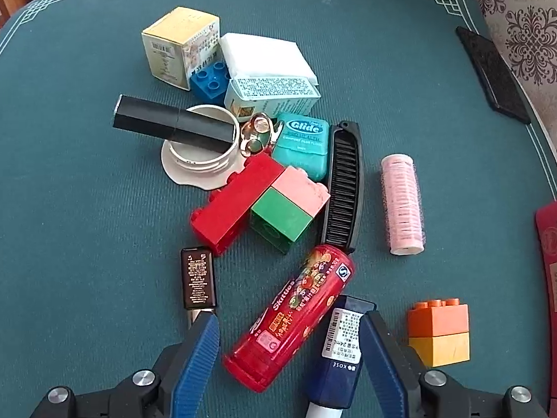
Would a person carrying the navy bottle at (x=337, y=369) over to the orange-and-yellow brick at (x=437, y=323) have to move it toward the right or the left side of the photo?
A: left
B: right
B
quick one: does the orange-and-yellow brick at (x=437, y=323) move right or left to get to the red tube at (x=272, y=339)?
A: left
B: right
A
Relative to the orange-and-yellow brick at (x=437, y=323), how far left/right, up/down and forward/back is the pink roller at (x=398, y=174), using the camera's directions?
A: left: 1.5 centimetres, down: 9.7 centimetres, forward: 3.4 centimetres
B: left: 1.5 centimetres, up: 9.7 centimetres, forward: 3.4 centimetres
B
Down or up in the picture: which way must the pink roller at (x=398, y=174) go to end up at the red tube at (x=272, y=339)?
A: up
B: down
B
